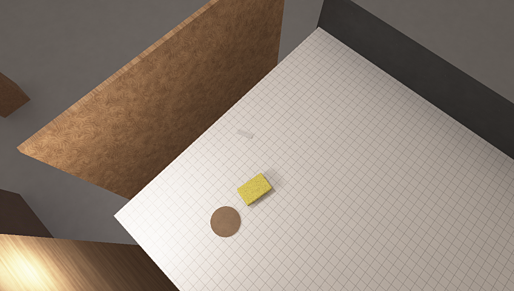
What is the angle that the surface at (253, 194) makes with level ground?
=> 0°.
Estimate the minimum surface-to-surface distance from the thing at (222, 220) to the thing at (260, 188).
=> 39 millimeters.
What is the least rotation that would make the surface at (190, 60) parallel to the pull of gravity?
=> 0°.
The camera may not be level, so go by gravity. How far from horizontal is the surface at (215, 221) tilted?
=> 0°.
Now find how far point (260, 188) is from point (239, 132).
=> 236 millimeters.
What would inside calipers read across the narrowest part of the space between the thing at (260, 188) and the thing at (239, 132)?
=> 144 millimeters.
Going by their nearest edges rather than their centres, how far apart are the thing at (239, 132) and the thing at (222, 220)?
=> 264 millimeters.
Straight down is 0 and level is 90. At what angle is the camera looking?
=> 21°.
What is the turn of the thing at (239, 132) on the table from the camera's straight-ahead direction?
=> 69°.
